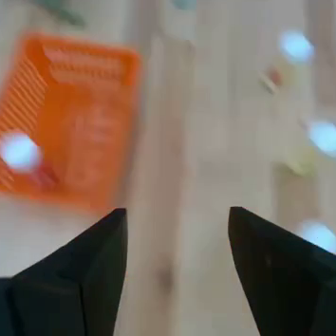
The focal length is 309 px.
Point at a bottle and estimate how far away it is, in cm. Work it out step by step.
Location: (18, 151)
Opposite edges: (17, 172), (40, 149)
Span in the image = √((40 - 17)² + (172 - 149)²) = 33 px
True span ≈ 2.5 cm
Depth = focal length × true span / span in the image = 309 × 2.5 / 33 = 23.4 cm
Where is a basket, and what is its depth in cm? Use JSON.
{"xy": [70, 99], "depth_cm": 32.3}
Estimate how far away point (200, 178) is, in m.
0.300
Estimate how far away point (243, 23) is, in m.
0.369
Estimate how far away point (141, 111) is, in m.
0.323
